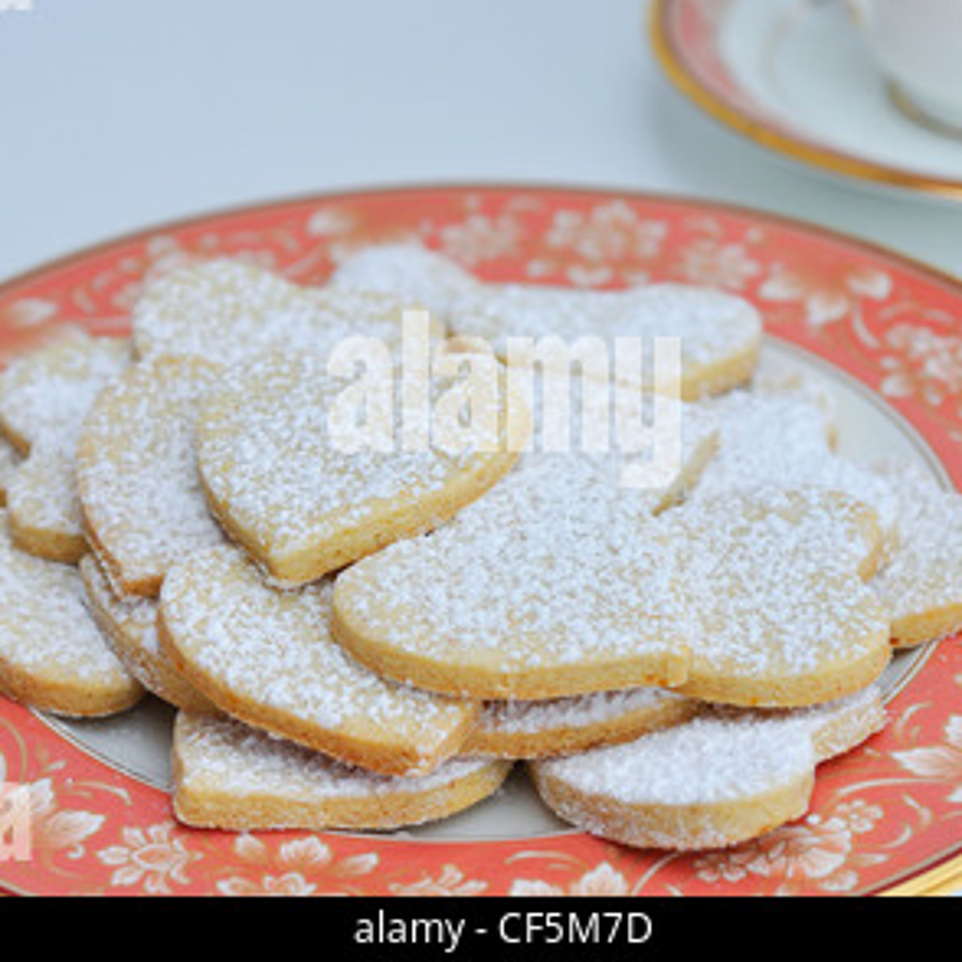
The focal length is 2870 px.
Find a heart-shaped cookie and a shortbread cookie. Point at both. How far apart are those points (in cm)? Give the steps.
Heart-shaped cookie: pixel (705, 773), depth ≈ 44.2 cm
Shortbread cookie: pixel (623, 590), depth ≈ 44.9 cm
Gap across the image ≈ 3.0 cm
Depth gap = 44.9 - 44.2 = 0.7 cm
Distance = √(gap across the image² + depth gap²) = √(3.0² + 0.7²) = 3.1 cm
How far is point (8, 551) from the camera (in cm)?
49.2
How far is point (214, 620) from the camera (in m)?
0.451
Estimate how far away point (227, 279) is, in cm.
53.5
